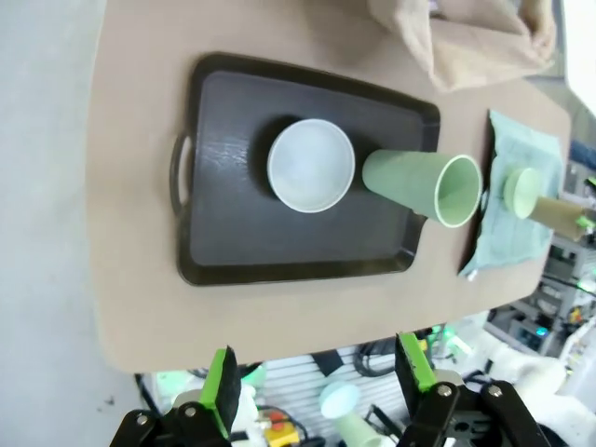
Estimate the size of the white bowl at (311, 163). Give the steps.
True span: about 12.8 cm
Edges: (311, 119), (311, 212)
Span in the image = 212 - 119 = 93 px
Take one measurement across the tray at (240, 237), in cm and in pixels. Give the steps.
True span: about 31.0 cm
Edges: (283, 280), (317, 72)
Span in the image = sqrt((317 - 283)^2 + (280 - 72)^2) = 211 px
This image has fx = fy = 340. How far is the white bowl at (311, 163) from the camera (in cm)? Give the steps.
Distance from the camera = focal length * true span / span in the image = 340 * 12.8 / 93 = 46.8 cm
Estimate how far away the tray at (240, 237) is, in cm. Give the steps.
Distance from the camera = focal length * true span / span in the image = 340 * 31.0 / 211 = 50.0 cm
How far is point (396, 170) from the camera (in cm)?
44.5
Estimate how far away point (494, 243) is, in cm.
72.3
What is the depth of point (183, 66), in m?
0.358
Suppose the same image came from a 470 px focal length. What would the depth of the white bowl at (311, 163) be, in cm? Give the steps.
Distance from the camera = focal length * true span / span in the image = 470 * 12.8 / 93 = 64.7 cm
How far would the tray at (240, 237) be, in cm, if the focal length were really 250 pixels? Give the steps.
Distance from the camera = focal length * true span / span in the image = 250 * 31.0 / 211 = 36.7 cm
